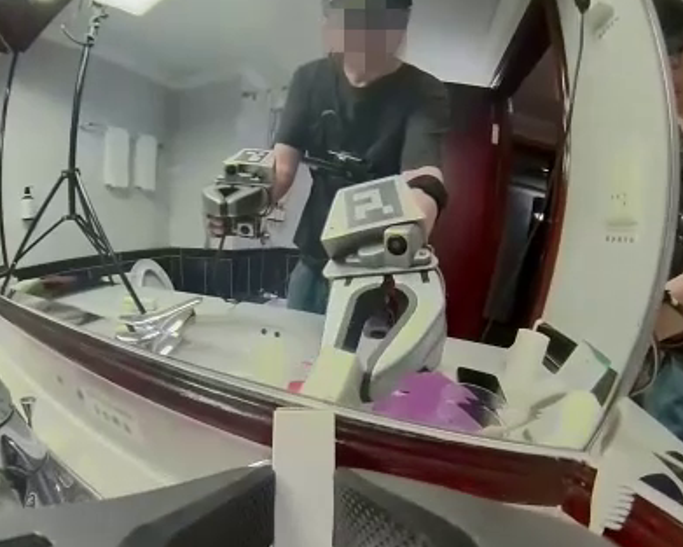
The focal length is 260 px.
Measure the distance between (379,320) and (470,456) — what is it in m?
0.14

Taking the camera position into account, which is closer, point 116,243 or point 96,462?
point 96,462

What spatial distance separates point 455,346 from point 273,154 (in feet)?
1.91

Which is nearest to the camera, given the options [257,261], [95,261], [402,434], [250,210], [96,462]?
[402,434]

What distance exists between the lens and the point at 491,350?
622 mm

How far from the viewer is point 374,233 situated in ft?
0.77

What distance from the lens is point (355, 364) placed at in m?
0.15

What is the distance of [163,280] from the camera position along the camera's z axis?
1454 millimetres

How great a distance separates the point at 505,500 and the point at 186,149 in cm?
216.3

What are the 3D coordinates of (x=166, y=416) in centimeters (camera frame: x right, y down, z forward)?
(-12.6, 9.9, 14.5)

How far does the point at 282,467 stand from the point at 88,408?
0.26 m

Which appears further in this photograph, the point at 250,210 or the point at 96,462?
the point at 250,210

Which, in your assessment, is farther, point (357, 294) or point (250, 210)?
point (250, 210)

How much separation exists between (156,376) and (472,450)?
0.20 metres

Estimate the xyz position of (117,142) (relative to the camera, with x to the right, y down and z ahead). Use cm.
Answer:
(-125.9, -84.9, 120.9)

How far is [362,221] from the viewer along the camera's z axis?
0.24 m

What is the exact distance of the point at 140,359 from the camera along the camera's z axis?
0.15 metres

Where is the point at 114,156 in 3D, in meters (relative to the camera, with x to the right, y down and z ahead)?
(-1.271, -0.758, 1.200)

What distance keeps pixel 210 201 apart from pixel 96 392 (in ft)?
0.96

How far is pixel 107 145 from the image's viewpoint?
3.769ft

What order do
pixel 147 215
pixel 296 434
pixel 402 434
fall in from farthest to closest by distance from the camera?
pixel 147 215 > pixel 402 434 > pixel 296 434

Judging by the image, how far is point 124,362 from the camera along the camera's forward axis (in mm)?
154

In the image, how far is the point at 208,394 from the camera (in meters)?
0.14
